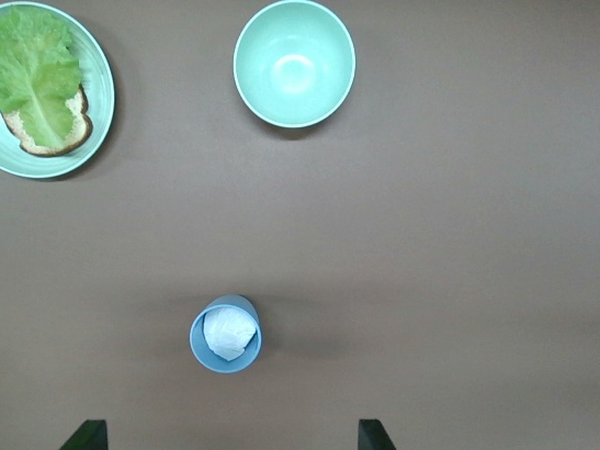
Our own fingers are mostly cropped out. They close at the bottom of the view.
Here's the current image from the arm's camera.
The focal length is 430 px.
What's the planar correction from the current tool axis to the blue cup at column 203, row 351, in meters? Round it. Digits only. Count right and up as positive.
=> -0.06, -0.07
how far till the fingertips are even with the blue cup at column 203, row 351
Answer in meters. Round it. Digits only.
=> 0.34
